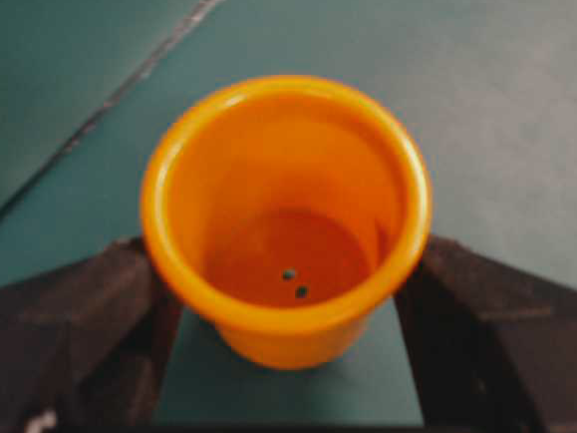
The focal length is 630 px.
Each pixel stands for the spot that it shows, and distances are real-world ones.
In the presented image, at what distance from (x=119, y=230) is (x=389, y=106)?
94mm

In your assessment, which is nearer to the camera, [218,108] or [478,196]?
[218,108]

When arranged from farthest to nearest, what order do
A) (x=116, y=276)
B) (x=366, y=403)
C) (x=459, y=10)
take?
(x=459, y=10) → (x=366, y=403) → (x=116, y=276)

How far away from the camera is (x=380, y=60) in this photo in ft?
0.708

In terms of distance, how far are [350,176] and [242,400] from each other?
0.208 feet

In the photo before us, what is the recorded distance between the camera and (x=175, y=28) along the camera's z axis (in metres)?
0.213

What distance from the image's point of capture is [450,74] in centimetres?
21.3

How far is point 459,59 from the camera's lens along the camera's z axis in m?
0.216

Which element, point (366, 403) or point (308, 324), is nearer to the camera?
point (308, 324)

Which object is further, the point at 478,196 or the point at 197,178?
the point at 478,196

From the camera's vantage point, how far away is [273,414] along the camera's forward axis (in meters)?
0.158

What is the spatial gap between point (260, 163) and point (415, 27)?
10.9cm

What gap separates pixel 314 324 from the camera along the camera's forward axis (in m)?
0.103

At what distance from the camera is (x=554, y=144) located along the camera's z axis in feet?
0.646

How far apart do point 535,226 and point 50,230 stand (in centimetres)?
14.0

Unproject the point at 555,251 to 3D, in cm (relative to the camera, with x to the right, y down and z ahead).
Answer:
(7.5, 1.0, 17.8)

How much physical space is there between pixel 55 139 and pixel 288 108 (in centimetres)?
9.5

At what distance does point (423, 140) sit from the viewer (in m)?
0.199

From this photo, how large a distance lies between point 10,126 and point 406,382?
13.4 centimetres

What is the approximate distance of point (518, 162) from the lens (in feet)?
0.636

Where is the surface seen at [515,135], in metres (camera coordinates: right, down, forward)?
(0.071, -0.025, 0.199)

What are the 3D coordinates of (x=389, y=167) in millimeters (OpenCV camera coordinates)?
(20, -10, 125)

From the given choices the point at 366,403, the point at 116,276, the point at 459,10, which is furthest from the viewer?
the point at 459,10
